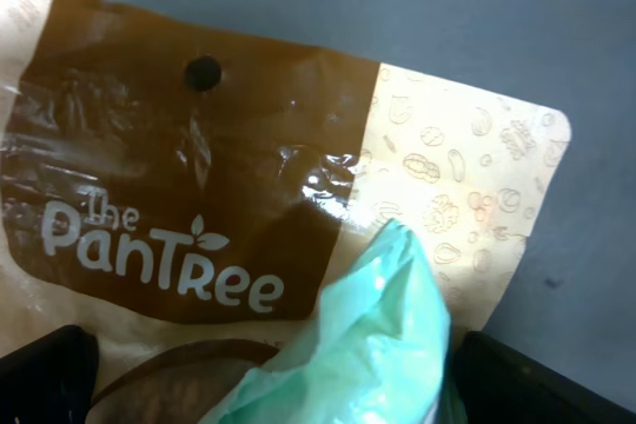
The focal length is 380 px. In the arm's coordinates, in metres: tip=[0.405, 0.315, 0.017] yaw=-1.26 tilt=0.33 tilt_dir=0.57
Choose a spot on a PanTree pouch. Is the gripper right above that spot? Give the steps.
PanTree pouch: at (160, 166)
Where the gripper would land: (269, 348)
Offset right in the image ≈ -0.026 m
Offset up in the image ≈ 0.045 m
Image right, in the arm's axes = (cos(yaw), sin(yaw)) = (cos(-1.26), sin(-1.26)) = (0.306, -0.952)
Image up, in the arm's axes = (-sin(yaw), cos(yaw)) = (0.952, 0.306)
Move = offset right × image right + offset up × image up = -0.026 × (0.306, -0.952) + 0.045 × (0.952, 0.306) = (0.035, 0.039) m
New position = tip + move = (0.405, 0.315) + (0.035, 0.039) = (0.440, 0.354) m
Distance to move = √(0.035² + 0.039²) = 0.052 m
Lined up (within 0.02 m)? 0.052 ≥ 0.02, so no
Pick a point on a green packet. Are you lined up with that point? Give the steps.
Green packet: at (357, 370)
Where the gripper would land: (269, 348)
Offset right in the image ≈ 0.019 m
Offset up in the image ≈ 0.007 m (as if seen from straight overhead; perspective puts the point's pixel below the landing spot)
Image right, in the arm's axes = (cos(yaw), sin(yaw)) = (cos(-1.26), sin(-1.26)) = (0.306, -0.952)
Image up, in the arm's axes = (-sin(yaw), cos(yaw)) = (0.952, 0.306)
Move = offset right × image right + offset up × image up = 0.019 × (0.306, -0.952) + 0.007 × (0.952, 0.306) = (0.012, -0.016) m
New position = tip + move = (0.405, 0.315) + (0.012, -0.016) = (0.417, 0.299) m
Distance to move = √(0.012² + (-0.016)²) = 0.02000 m
Lined up (within 0.02 m)? 0.02000 ≥ 0.02, so no
